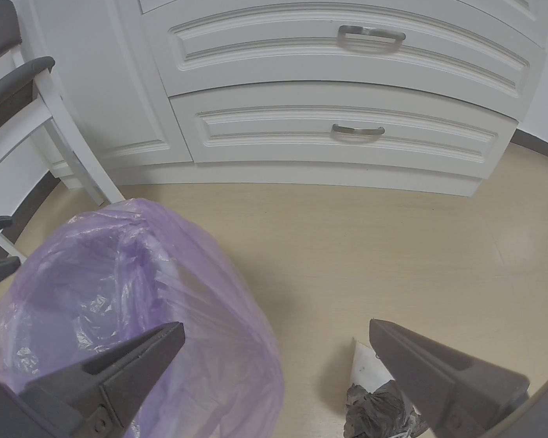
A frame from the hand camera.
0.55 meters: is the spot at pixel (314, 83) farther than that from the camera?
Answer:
No
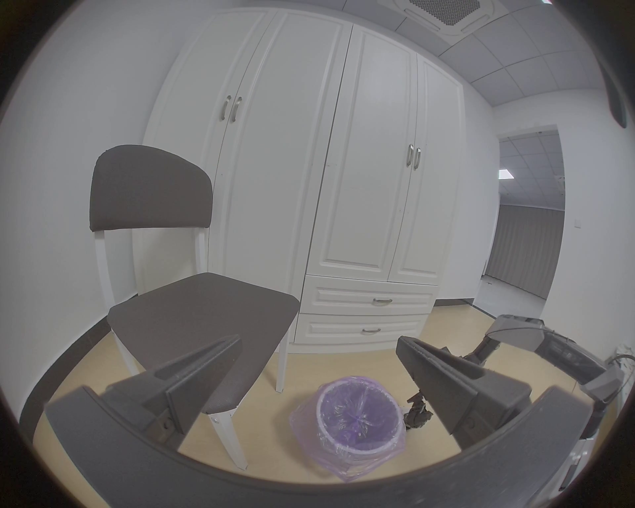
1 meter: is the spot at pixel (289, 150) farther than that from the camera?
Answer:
No
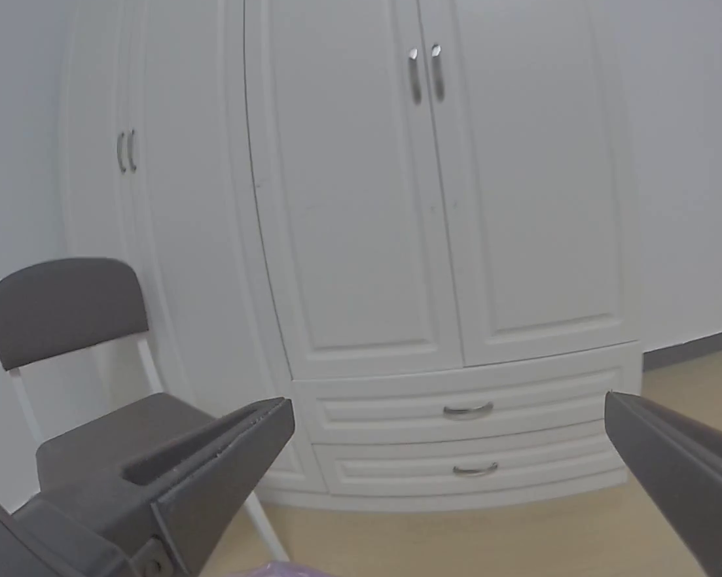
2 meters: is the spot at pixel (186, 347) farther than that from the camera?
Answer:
No
